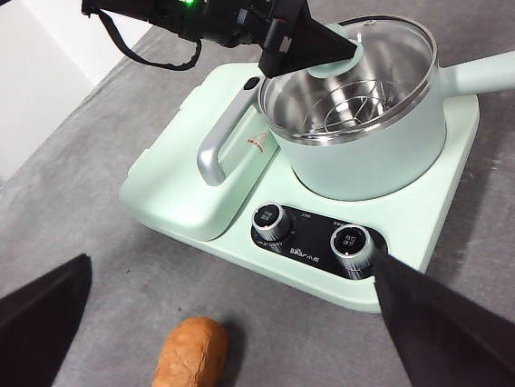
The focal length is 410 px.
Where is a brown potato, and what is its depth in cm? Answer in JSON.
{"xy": [191, 359], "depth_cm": 36.6}
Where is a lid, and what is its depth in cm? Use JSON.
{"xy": [316, 107], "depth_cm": 41.0}
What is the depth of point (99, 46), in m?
1.447
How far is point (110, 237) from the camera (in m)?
0.602
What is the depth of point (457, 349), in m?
0.083
